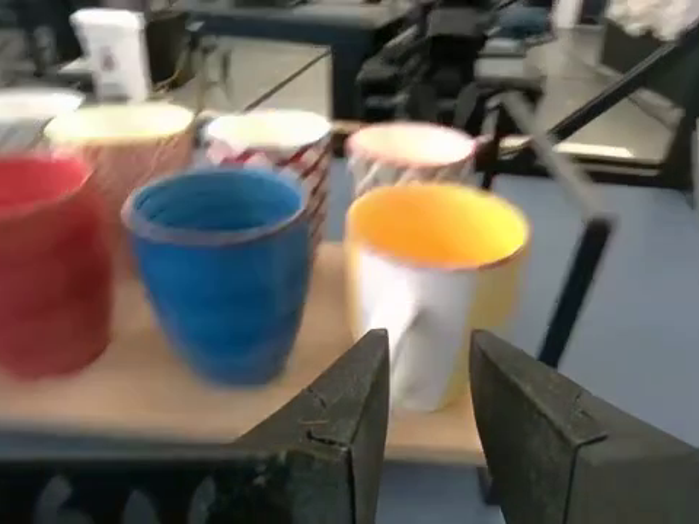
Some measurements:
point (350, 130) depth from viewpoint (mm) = 785
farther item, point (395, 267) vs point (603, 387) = point (603, 387)
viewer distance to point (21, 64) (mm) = 3886
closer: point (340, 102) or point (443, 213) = point (443, 213)
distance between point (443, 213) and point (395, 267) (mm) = 76
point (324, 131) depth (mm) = 318
